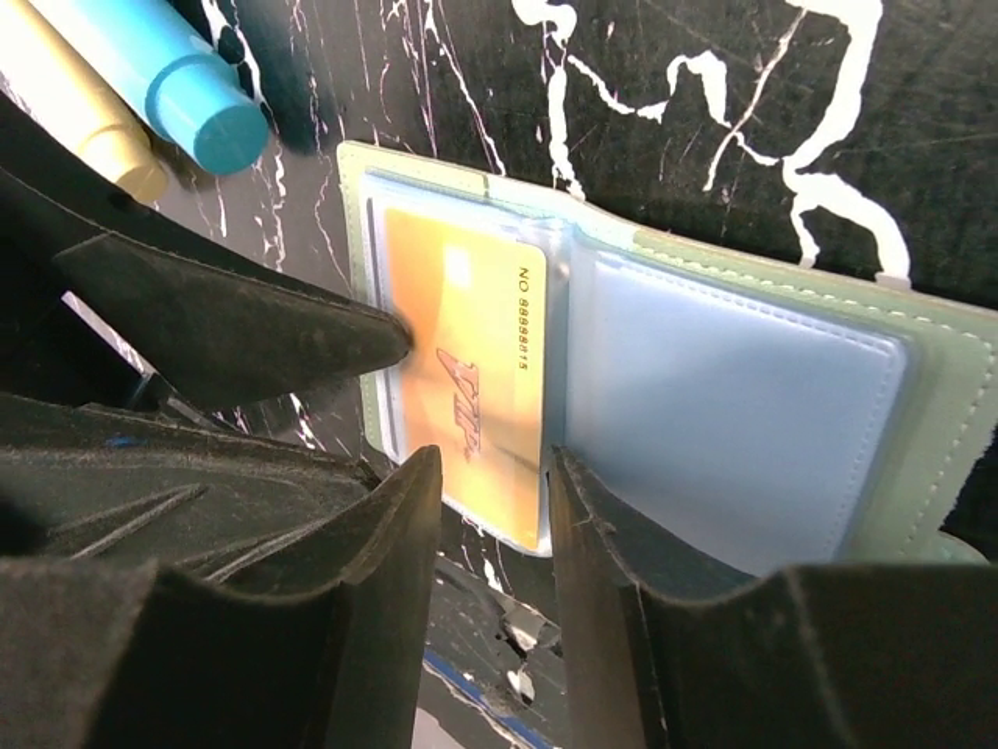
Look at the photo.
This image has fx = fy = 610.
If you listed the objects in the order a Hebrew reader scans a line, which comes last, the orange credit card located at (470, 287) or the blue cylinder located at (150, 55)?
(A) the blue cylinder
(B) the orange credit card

A

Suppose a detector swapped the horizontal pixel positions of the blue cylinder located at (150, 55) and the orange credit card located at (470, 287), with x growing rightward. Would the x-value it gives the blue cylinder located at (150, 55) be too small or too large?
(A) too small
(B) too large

B

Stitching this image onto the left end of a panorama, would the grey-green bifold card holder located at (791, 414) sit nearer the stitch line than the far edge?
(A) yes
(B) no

A

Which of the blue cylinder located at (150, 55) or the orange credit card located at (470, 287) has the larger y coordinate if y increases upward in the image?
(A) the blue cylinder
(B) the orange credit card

A

